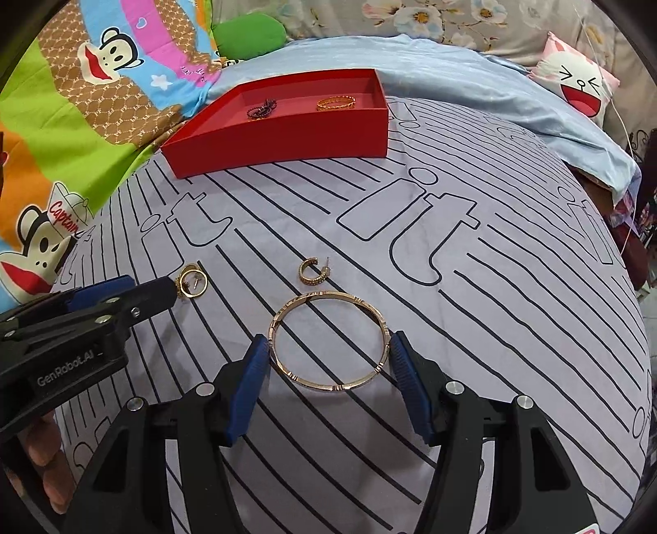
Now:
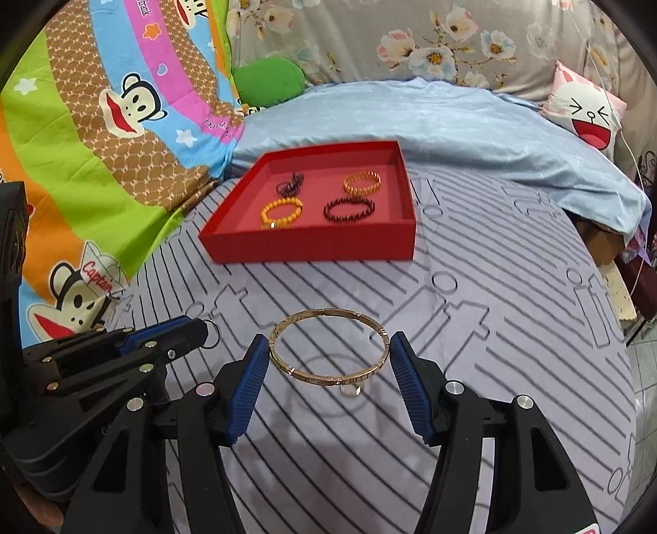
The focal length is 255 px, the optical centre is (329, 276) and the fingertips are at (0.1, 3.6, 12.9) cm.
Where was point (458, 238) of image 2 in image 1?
[437, 145]
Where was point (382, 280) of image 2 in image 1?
[354, 172]
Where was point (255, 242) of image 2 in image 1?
[218, 143]
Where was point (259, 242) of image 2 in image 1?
[223, 143]
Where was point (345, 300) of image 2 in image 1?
[311, 189]
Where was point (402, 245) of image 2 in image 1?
[374, 140]
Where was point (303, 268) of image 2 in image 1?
[267, 167]
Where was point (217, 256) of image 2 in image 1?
[179, 170]
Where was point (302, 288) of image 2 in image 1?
[265, 183]
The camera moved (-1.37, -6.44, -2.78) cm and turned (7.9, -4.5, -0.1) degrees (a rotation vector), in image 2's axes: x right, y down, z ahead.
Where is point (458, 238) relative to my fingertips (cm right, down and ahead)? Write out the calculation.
In image 1: (437, 145)
Lens distortion: too large to triangulate
Depth by eye ≈ 26.2 cm
Right of the camera ≈ 14.6 cm
Down from the camera ≈ -4.3 cm
From the fingertips = (right, down, depth) − fingertips = (14.6, -4.3, 26.2) − (0.1, 3.6, 12.9) = (14.5, -7.9, 13.3) cm
Would the fingertips close on that exact spot? no
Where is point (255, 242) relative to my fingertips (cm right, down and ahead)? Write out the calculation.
In image 1: (218, 143)
Lens distortion: too large to triangulate
Depth by eye ≈ 26.2 cm
Right of the camera ≈ -7.9 cm
Down from the camera ≈ -3.6 cm
From the fingertips = (right, down, depth) − fingertips = (-7.9, -3.6, 26.2) − (0.1, 3.6, 12.9) = (-8.0, -7.2, 13.3) cm
Would the fingertips close on that exact spot? no
